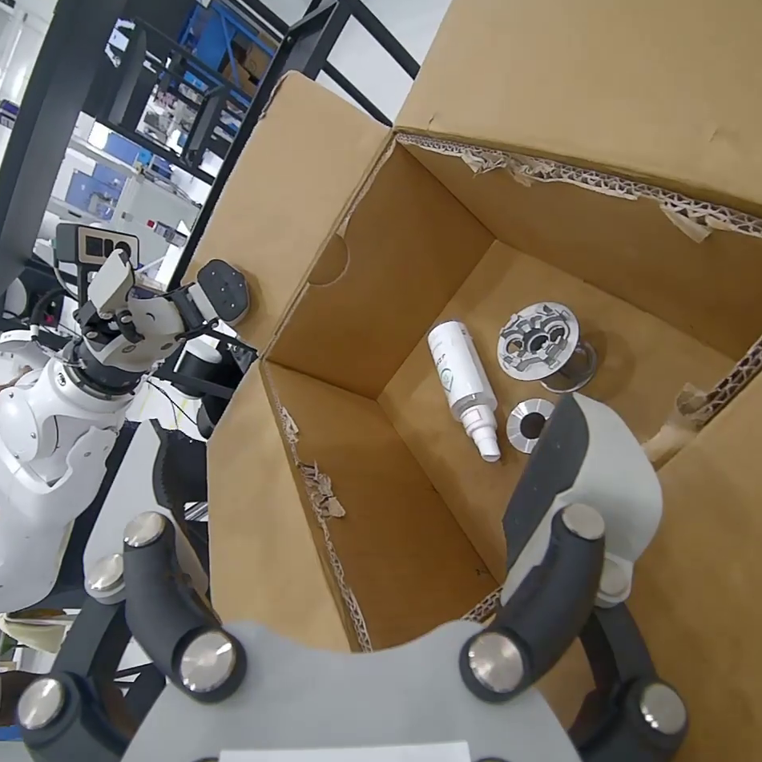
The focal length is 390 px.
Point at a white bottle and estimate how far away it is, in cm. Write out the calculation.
Location: (462, 376)
Edges: (441, 324), (496, 461)
Size in the image = √((496 − 441)² + (461 − 324)²) = 148 px
Physical size ≈ 13.1 cm
Depth = focal length × physical size / size in the image = 390 × 13.1 / 148 = 34.5 cm
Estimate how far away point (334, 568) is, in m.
0.21
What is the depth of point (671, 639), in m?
0.11
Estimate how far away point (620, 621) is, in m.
0.07
